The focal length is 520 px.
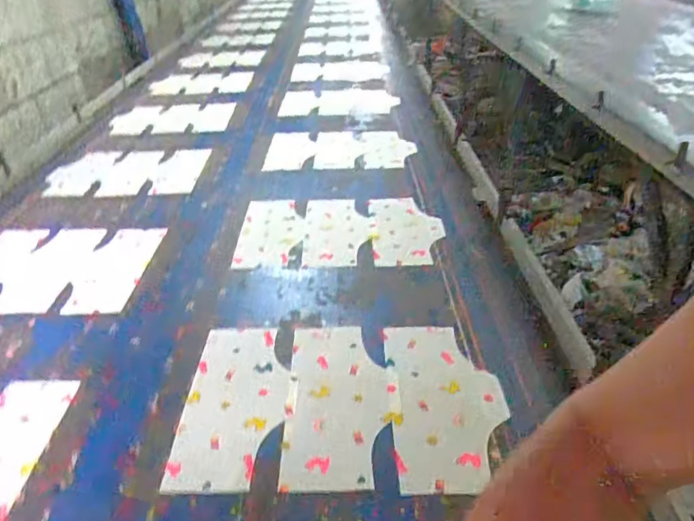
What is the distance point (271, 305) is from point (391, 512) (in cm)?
44.4

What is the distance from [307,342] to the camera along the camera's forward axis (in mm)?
835

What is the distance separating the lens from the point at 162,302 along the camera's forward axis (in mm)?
941

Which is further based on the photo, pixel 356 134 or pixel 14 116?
pixel 14 116

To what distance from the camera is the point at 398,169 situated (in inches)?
60.32

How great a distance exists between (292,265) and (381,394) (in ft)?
1.29

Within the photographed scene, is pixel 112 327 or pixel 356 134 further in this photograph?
pixel 356 134

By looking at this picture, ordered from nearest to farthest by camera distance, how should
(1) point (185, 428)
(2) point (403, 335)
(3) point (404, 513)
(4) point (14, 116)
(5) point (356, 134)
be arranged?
(3) point (404, 513), (1) point (185, 428), (2) point (403, 335), (5) point (356, 134), (4) point (14, 116)

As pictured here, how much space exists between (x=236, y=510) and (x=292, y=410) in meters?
0.16

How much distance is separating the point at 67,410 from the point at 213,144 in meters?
1.30

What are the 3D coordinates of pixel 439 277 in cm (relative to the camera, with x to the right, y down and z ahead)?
(17.2, 3.3, 98.9)

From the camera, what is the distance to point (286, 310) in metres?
0.91

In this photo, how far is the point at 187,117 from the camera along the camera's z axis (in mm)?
2031

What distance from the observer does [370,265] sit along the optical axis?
3.456 ft

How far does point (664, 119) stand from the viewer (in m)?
1.95

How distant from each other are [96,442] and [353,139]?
1.29m

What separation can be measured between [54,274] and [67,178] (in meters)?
0.55

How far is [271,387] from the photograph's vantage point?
742 millimetres

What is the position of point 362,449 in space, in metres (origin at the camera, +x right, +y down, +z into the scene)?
(0.020, 0.240, 0.653)

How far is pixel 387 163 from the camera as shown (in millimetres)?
1528

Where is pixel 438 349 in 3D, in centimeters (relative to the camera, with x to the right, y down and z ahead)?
(14.1, 13.8, 81.2)

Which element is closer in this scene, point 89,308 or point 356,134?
point 89,308

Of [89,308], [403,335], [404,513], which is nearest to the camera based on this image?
[404,513]
